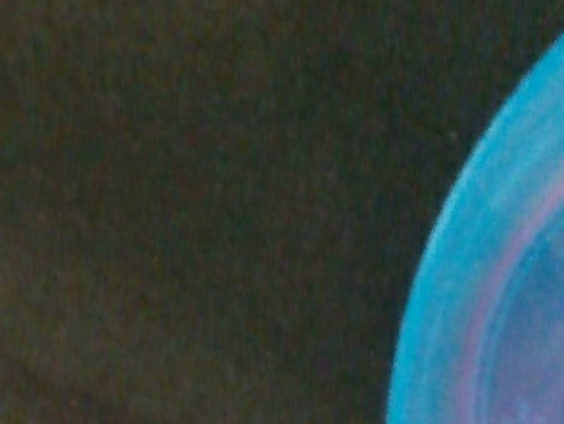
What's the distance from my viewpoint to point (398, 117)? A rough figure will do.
16 cm

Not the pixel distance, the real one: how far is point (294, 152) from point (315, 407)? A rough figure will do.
3 cm

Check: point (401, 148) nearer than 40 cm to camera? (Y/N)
Y

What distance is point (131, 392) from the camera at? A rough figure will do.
15 cm

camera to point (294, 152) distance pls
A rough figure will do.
16 cm

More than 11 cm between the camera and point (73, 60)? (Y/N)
Y

